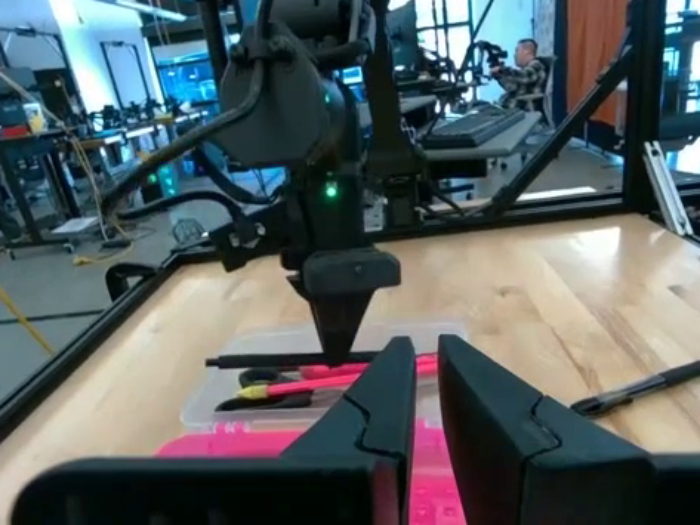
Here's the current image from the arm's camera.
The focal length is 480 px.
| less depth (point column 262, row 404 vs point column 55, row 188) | point column 262, row 404 |
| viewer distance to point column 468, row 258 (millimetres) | 640 |
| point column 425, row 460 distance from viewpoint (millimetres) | 315 |
